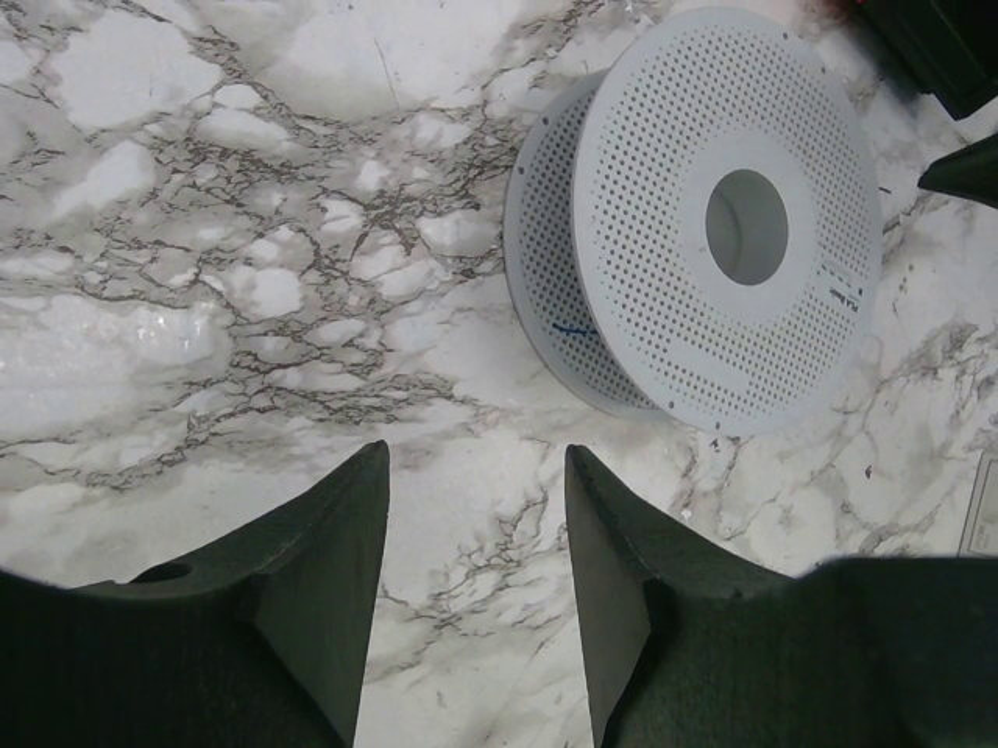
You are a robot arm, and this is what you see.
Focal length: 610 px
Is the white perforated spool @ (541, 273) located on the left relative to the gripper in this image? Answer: no
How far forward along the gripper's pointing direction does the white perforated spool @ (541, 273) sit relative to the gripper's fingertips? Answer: around 0.164 metres
